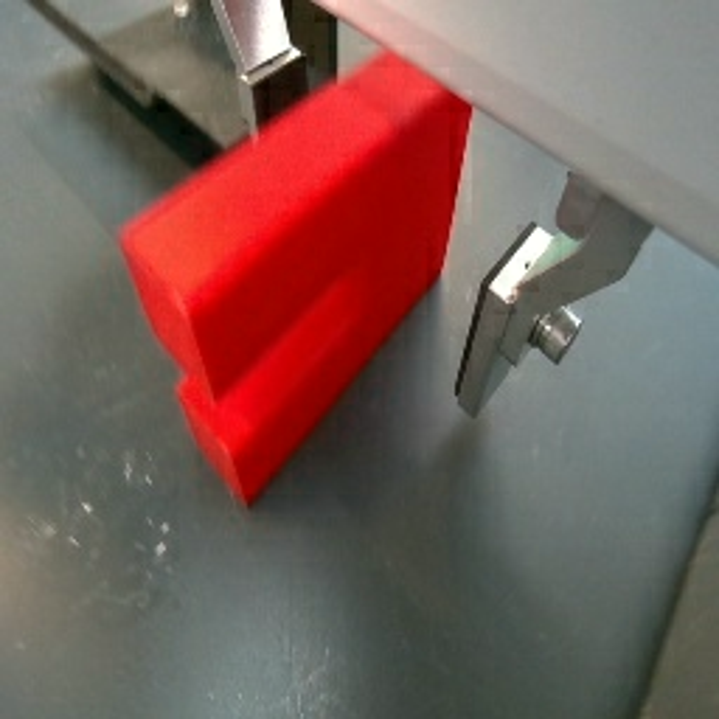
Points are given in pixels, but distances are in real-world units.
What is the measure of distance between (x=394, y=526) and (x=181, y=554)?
0.195 ft

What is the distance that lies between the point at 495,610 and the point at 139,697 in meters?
0.090

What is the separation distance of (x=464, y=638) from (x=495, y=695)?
11 mm

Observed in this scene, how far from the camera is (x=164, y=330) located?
96 mm

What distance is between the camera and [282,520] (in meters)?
0.125

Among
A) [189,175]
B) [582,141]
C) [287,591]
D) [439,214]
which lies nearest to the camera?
[582,141]

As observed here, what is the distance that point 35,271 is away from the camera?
0.558 feet

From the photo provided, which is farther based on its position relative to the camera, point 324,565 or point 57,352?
point 57,352

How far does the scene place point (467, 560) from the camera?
12.0cm

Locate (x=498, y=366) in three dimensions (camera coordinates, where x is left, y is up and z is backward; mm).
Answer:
(-43, -2, -128)

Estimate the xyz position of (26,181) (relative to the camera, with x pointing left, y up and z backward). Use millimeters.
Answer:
(147, 61, -197)

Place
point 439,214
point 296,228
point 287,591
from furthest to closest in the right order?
1. point 439,214
2. point 287,591
3. point 296,228

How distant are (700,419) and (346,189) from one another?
5.14 inches

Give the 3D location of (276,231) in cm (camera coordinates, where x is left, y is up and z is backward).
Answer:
(1.5, 1.9, -8.9)

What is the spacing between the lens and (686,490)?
5.14 inches

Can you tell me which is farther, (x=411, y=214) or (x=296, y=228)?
(x=411, y=214)

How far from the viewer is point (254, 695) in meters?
0.105

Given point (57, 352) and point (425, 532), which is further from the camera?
point (57, 352)

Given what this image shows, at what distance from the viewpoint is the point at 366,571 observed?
119 millimetres

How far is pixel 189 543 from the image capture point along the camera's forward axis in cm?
12.2

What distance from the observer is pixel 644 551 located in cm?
12.2

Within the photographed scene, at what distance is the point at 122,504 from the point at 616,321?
0.174 meters

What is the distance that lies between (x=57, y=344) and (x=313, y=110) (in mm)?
113
